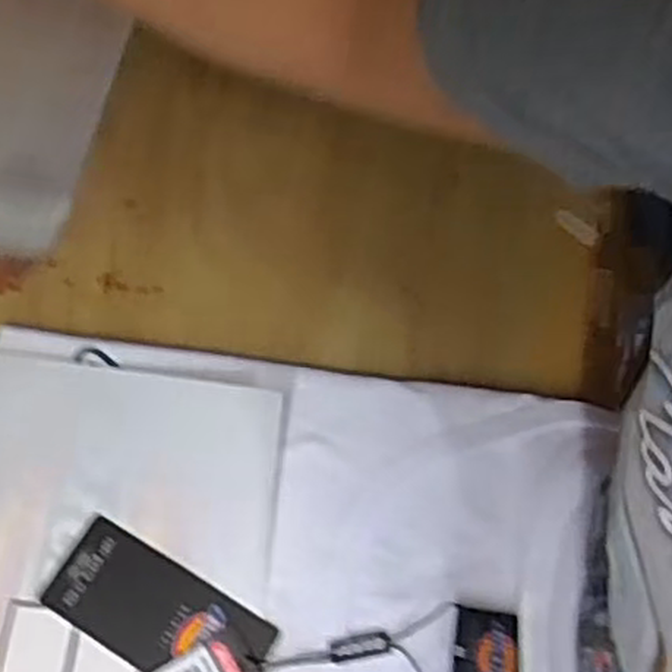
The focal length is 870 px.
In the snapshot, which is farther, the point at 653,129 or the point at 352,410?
the point at 352,410

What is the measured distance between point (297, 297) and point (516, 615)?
0.208 meters

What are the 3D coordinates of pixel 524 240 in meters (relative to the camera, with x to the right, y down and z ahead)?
(0.109, -0.055, 0.518)

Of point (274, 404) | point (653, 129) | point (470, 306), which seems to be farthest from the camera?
point (470, 306)

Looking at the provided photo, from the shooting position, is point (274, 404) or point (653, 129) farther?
point (274, 404)

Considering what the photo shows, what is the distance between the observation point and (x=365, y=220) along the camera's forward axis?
516 mm

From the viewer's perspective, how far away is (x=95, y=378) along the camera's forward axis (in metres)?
0.442

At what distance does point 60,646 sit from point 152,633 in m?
0.043

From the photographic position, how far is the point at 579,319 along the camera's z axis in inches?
19.79

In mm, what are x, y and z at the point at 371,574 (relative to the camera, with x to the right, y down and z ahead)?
(16, 117, 422)

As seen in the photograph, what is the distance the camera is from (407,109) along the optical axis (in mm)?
365

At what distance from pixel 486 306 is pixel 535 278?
33 mm

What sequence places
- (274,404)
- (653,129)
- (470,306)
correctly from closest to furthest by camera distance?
(653,129)
(274,404)
(470,306)

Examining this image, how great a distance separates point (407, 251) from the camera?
0.512 meters

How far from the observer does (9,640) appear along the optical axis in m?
0.397

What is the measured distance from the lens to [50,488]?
1.396 ft

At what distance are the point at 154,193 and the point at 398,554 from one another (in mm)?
251

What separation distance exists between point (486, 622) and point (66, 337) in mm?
258

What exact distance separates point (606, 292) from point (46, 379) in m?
0.318

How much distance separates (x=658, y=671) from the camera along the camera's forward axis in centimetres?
29.0

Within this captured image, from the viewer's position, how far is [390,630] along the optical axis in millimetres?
410

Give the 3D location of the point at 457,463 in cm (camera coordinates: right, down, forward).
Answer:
(6.0, 6.5, 44.4)
